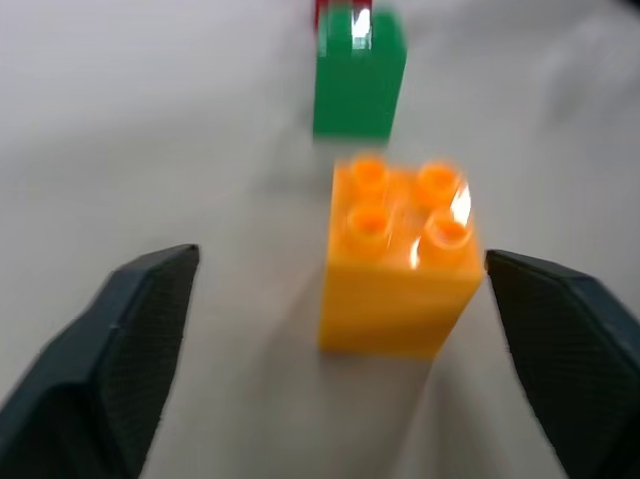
<question>How far into the scene is the green cube at pixel [358, 76], counting from the camera? Tell me briefly.</question>
<answer>Roughly 159 mm from the viewpoint.</answer>
<question>How far does the camera sit from point [518, 337]? Tell me briefly.</question>
<answer>Looks like 87 mm.</answer>
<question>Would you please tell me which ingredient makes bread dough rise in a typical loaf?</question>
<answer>Yeast.</answer>
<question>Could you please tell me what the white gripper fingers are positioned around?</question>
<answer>The gripper fingers are actually black or very dark, and they are on either side of the orange block.</answer>
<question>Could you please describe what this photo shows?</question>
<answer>A few toy building blocks stand on a smooth, pale grey surface, with an orange one nearest, a green one behind it and a bit of red at the top edge. Two dark gripper fingers reach in from the left and right, on either side of the orange block. The image is slightly blurry.</answer>
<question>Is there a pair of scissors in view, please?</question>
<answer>No, there isn't.</answer>
<question>In three-dimensional space, how far apart are the green cube at pixel [358, 76] and the orange-yellow cube at pixel [399, 257]? Tell me briefly.</question>
<answer>approx 95 mm</answer>
<question>Depth reading at point [400, 303]? Tell me briefly.</question>
<answer>Somewhere near 96 mm.</answer>
